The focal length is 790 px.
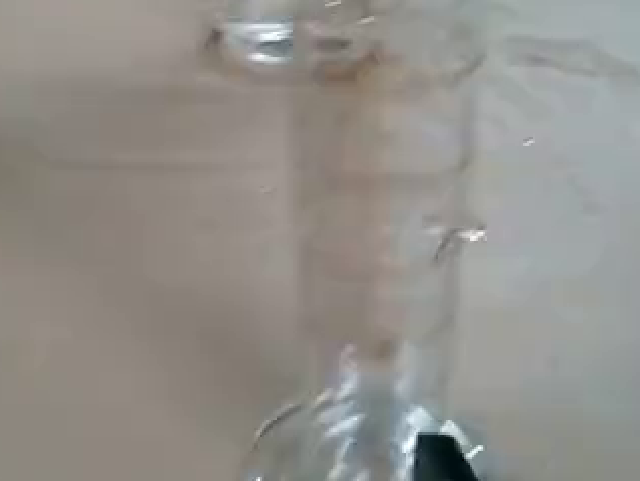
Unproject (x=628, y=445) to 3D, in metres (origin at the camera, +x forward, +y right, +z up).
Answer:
(0.209, 0.077, -0.051)

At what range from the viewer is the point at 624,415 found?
0.711 feet

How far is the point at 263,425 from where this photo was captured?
0.206 meters

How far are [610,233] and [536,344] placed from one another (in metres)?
0.067

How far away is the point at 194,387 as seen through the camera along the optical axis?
8.45 inches

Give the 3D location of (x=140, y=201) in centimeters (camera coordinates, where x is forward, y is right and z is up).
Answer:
(28.4, -6.7, 1.5)

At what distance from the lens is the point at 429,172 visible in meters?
0.308

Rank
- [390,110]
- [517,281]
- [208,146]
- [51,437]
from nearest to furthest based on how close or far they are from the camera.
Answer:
[51,437] < [517,281] < [208,146] < [390,110]

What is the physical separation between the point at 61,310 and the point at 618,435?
0.159 metres

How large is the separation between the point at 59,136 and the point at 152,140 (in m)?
0.040

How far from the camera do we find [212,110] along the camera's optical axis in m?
0.343

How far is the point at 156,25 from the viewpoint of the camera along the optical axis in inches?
16.60

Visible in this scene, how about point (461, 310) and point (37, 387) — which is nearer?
point (37, 387)

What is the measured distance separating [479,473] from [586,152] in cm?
17.0

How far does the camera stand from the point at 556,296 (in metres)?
0.254

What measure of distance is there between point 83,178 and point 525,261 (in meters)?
0.163

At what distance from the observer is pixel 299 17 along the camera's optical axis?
1.309 ft

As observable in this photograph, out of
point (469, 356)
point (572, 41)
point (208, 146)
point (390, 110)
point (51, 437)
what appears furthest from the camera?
point (572, 41)

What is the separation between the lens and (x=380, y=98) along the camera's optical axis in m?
0.357

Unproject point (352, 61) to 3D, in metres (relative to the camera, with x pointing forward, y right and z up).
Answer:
(0.386, 0.015, 0.088)

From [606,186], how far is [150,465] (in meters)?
0.201

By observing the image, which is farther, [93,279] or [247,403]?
[93,279]

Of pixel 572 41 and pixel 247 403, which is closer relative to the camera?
pixel 247 403
